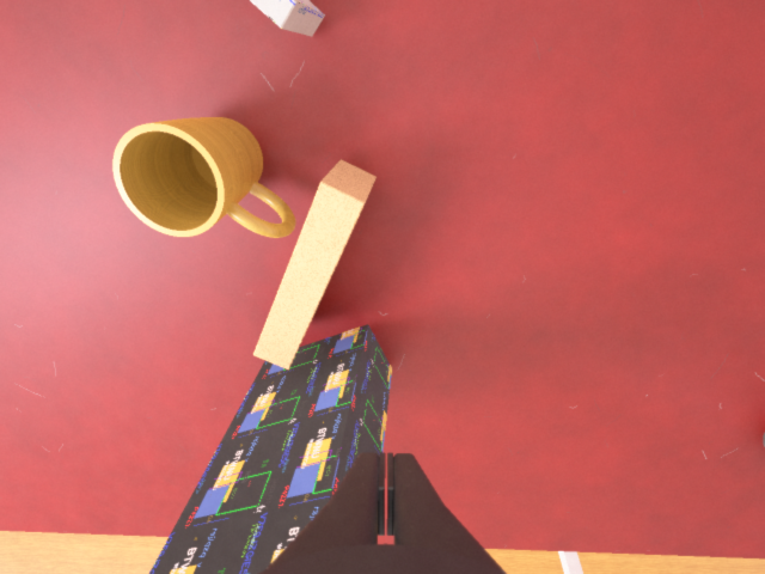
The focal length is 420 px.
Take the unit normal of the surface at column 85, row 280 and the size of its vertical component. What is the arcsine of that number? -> 90 degrees
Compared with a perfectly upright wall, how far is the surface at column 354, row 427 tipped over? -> 0 degrees
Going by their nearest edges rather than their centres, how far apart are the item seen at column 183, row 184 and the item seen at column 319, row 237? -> 0.8 centimetres
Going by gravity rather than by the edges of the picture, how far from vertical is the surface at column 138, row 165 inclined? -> 2 degrees
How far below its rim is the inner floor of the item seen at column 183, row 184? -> 8.1 centimetres
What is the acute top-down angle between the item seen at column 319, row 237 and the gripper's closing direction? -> 65 degrees
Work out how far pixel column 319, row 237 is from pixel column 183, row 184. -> 12.3 centimetres
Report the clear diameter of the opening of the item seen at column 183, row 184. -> 6.2 centimetres
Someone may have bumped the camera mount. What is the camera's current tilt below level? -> 62 degrees
